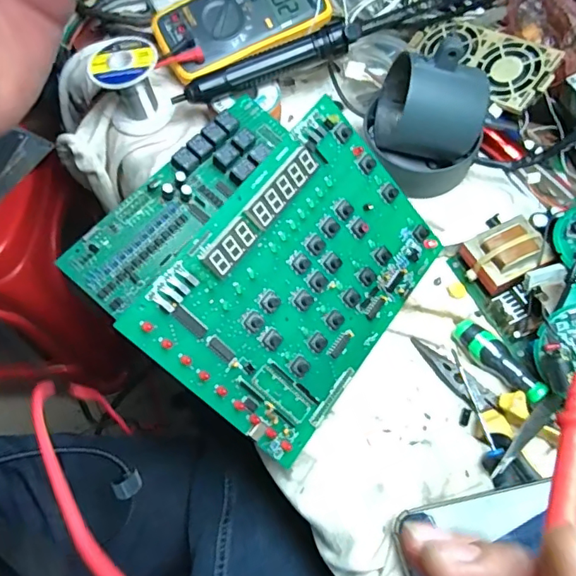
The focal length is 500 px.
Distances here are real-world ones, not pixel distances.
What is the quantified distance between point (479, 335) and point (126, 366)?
0.82 meters

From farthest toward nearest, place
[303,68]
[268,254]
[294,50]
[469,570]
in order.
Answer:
[303,68] → [294,50] → [268,254] → [469,570]

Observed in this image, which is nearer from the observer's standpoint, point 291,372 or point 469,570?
point 469,570

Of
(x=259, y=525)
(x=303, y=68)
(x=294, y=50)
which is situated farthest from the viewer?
(x=303, y=68)

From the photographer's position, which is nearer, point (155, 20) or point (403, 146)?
point (403, 146)

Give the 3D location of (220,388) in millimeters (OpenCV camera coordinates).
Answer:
(-45, 66, 331)

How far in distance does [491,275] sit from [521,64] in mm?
211

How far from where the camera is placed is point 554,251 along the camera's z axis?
39.9cm

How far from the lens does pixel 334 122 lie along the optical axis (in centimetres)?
36.2

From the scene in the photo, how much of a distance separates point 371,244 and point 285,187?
87mm

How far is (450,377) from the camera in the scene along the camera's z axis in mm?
390

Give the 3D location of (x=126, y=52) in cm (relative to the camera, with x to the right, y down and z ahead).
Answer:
(-15.0, -21.7, 46.0)

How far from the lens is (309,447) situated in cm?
37.5

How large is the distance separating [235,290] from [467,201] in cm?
26.0

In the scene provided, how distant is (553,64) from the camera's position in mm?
450

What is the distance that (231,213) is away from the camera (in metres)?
0.33

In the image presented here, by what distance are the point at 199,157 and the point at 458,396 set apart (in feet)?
0.94

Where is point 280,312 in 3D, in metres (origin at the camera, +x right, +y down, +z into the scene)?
(-0.005, 0.017, 0.352)

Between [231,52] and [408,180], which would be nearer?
[408,180]

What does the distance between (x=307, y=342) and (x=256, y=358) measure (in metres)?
0.04

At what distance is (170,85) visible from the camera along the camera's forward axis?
535mm

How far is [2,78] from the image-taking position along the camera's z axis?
0.668 ft

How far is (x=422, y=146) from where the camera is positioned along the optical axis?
1.445 ft
